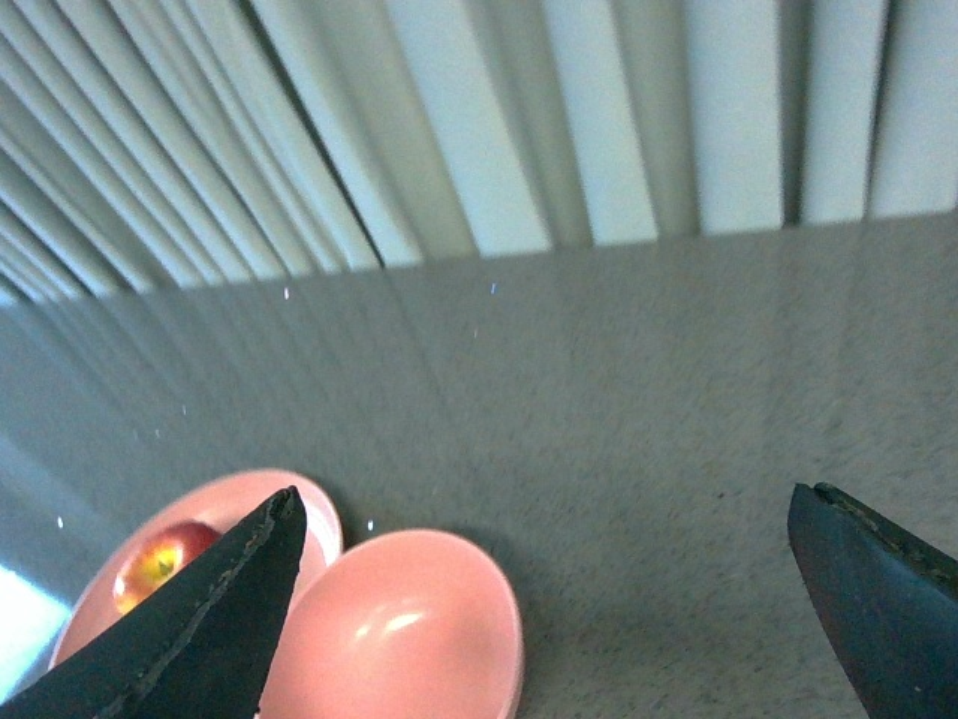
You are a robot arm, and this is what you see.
fingertips to the apple along approach axis (centimetres):
20.6
the bowl at pixel (x=407, y=629) horizontal side vs hand:
left
side shift to align with the apple (centimetres; positive means right):
-20.7
Aim at the apple image vertical direction:
down
